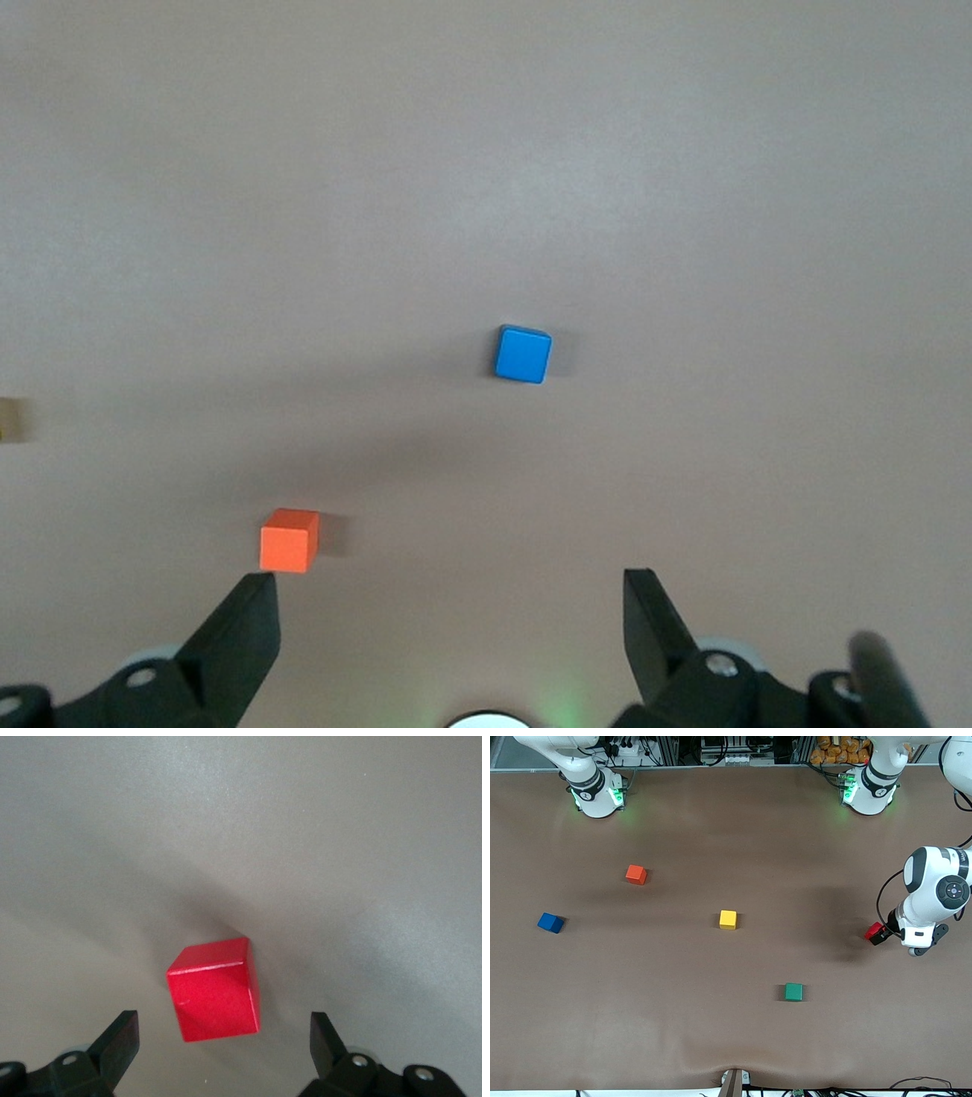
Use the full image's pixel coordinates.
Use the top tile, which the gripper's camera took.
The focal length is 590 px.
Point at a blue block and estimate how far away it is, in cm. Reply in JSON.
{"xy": [524, 353], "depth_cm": 59.6}
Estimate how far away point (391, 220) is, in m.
0.62
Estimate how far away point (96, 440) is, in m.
0.65
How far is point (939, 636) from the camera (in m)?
0.71
